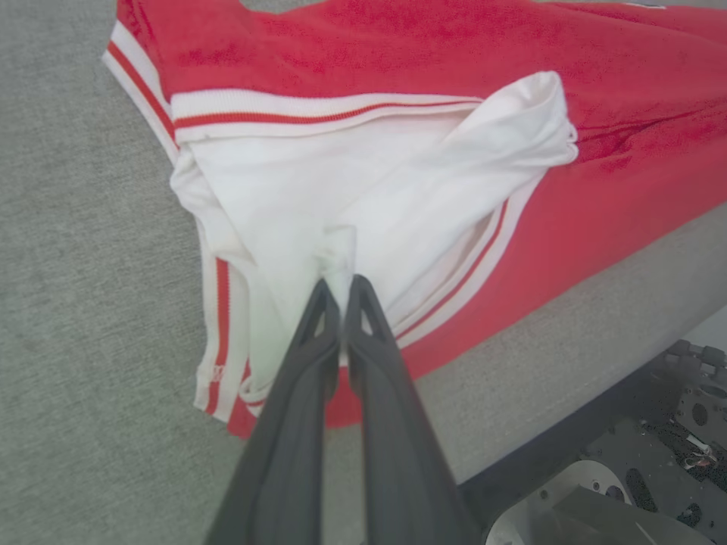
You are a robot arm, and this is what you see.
what is distance of pixel (222, 282) to the camera
Roughly is fine. Write numbers in words.
thirteen centimetres
Less than 7 centimetres from the camera: is that where pixel (410, 138) is?
no
Compute the norm of the vector from the white sleeve near (360, 174) to pixel (95, 502). Roughly is fine. Write numbers in words.
fifteen centimetres
How much distance separates the camera from pixel (95, 502)? Roughly is fine. Write numbers in words.
thirteen centimetres
Compare the depth of pixel (83, 440) and pixel (358, 47). Which is farther?
pixel (358, 47)
From where this photo was taken, how far away is the white sleeve near (360, 174)? Roughly is fine. Write numbers in words.
fourteen centimetres
At what distance from the camera does pixel (146, 414) appear? Roughly is fine. Write numbers in words.
thirteen centimetres
